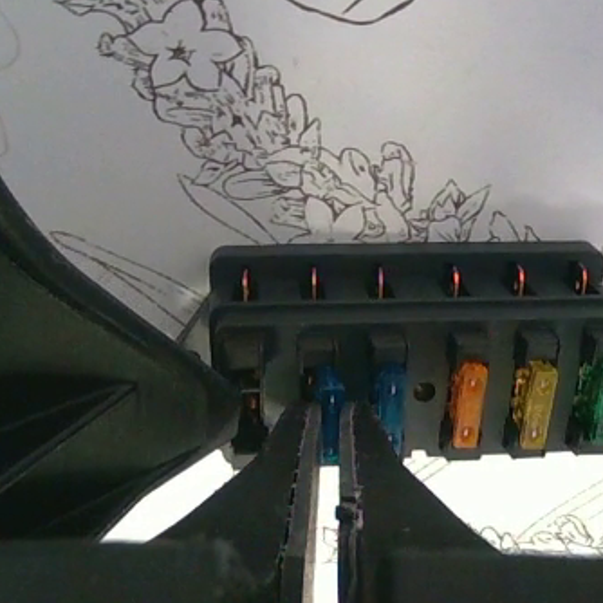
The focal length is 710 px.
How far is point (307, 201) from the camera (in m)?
0.17
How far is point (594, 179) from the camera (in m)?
0.17
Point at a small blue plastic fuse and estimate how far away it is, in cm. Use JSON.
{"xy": [389, 394], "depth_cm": 14.9}
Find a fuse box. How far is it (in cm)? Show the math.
Position in the image: (481, 349)
Endpoints: (417, 245), (420, 449)
Size in pixels = √((420 − 417)² + (449 − 245)²) = 204 px
Real size ≈ 4.7 cm
Distance from the camera = focal length × real size / size in pixels = 710 × 4.7 / 204 = 16.4 cm
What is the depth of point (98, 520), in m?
0.12
